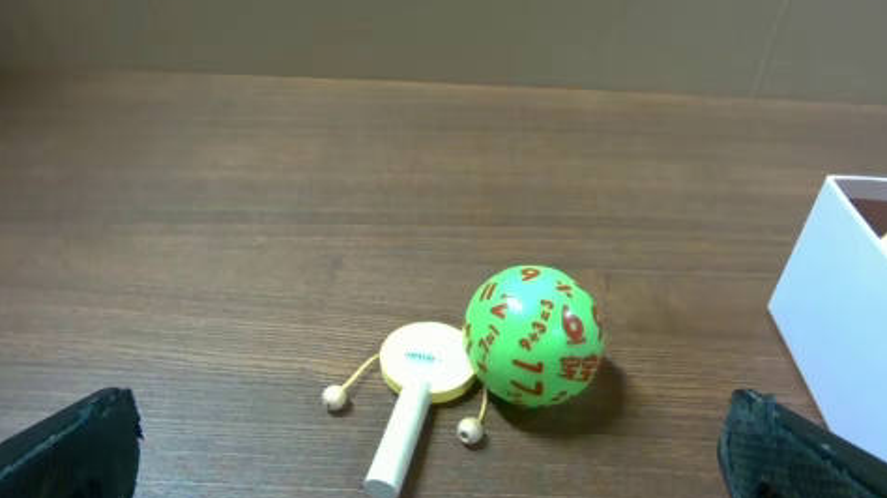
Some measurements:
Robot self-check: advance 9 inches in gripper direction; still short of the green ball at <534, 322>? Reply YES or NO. NO
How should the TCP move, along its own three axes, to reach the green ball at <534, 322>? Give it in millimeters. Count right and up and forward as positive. (44, -89, 143)
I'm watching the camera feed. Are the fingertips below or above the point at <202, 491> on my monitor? above
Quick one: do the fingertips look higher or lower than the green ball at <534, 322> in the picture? lower
